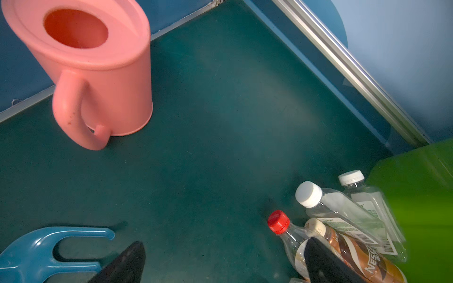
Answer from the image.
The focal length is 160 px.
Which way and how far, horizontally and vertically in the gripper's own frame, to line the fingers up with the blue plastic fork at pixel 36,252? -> left: 182 millimetres, then down: 62 millimetres
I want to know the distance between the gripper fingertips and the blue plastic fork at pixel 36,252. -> 197 millimetres
